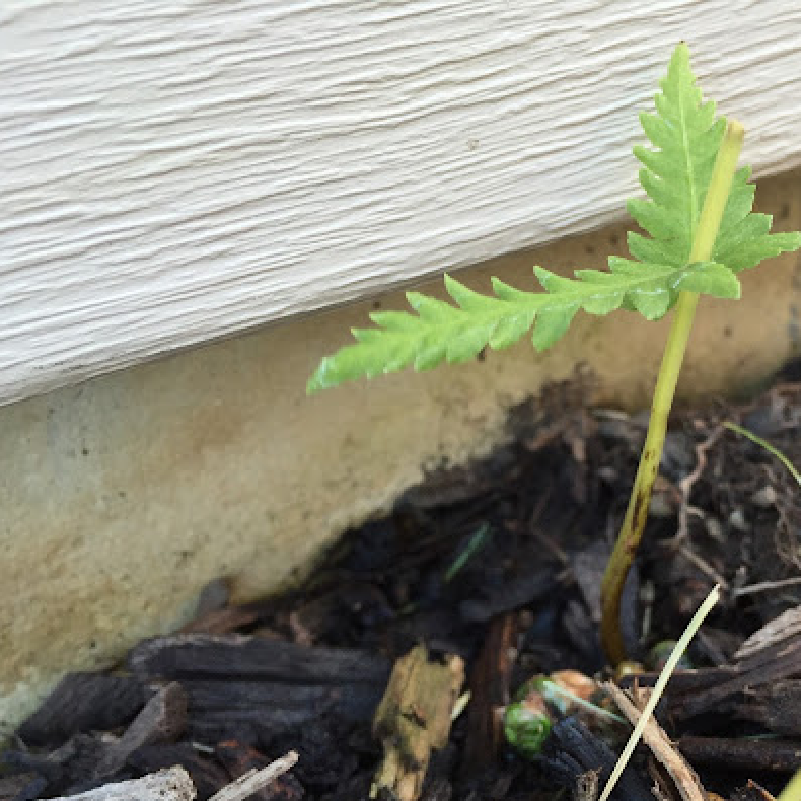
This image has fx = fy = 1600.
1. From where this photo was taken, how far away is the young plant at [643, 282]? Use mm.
About 272 mm from the camera.
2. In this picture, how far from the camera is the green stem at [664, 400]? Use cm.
28.2 cm, roughly.
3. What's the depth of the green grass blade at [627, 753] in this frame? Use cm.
It's 27.8 cm away.
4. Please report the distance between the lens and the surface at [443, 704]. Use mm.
318 mm, roughly.
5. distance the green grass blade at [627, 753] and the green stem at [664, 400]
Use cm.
About 6.2 cm apart.
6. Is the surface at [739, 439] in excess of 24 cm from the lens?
Yes.
